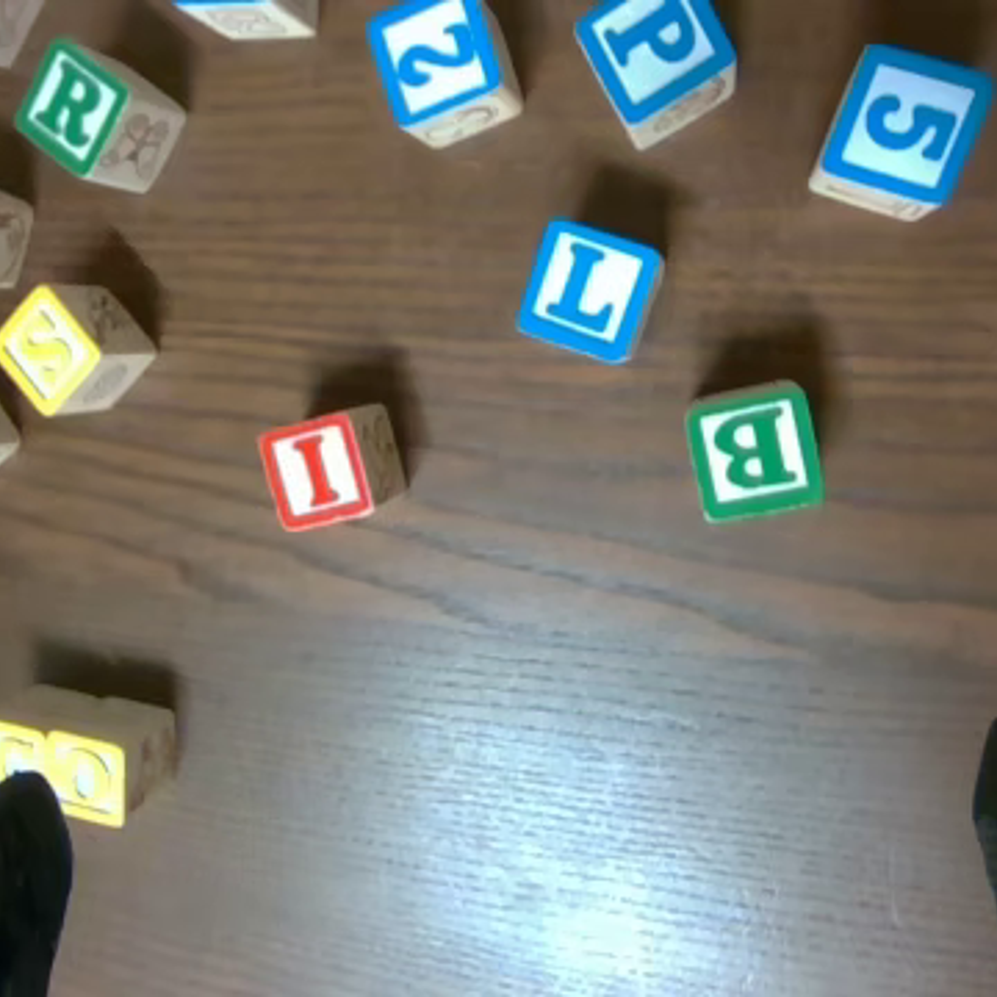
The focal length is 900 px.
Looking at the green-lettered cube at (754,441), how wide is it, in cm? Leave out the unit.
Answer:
3.0
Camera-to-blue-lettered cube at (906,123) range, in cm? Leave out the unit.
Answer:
20.5
